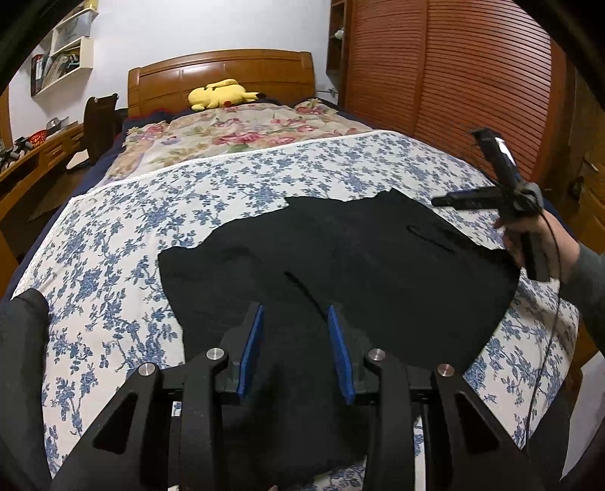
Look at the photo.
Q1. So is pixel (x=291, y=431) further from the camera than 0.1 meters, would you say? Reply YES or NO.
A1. YES

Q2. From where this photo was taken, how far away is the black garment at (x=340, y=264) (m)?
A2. 0.287 meters

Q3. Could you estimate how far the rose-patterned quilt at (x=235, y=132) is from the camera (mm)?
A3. 869 millimeters

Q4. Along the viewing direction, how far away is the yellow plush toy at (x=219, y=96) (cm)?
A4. 115.1 centimeters

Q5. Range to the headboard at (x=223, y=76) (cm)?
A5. 118.8 centimeters

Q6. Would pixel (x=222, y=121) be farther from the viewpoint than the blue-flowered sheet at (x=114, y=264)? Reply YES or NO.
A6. YES

